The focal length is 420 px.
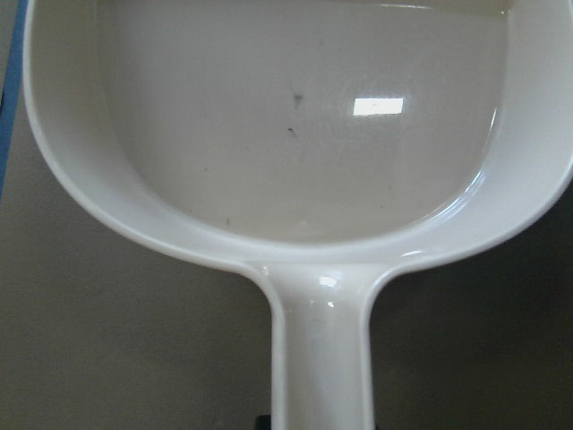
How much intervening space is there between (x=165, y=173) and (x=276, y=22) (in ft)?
0.313

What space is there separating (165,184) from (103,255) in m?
0.057

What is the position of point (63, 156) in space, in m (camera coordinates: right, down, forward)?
(-0.088, -0.024, 0.163)

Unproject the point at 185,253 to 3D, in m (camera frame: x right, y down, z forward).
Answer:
(-0.036, 0.013, 0.148)

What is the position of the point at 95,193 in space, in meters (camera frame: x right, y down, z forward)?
(-0.075, -0.009, 0.162)

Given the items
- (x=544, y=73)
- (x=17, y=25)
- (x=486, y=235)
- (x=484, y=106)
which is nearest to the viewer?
(x=486, y=235)

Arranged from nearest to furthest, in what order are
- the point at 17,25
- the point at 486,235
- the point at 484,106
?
the point at 486,235, the point at 484,106, the point at 17,25

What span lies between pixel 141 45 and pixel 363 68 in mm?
114

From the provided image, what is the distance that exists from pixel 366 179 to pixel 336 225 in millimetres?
28

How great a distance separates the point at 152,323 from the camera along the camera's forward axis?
8.64 inches

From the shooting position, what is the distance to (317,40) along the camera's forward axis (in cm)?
21.3

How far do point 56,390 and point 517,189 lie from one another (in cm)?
24.3

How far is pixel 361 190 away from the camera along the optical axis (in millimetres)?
207

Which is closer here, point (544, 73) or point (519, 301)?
point (544, 73)

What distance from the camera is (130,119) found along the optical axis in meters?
0.208

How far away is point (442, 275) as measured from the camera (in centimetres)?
22.1

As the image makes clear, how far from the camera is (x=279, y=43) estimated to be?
0.697 ft

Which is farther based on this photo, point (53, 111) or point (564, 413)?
point (564, 413)

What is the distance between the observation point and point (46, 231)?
22.7cm

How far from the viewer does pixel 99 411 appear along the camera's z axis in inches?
8.40

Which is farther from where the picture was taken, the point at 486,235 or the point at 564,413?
the point at 564,413

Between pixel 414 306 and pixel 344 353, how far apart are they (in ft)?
0.350

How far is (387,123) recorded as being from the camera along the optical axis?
21.1 centimetres
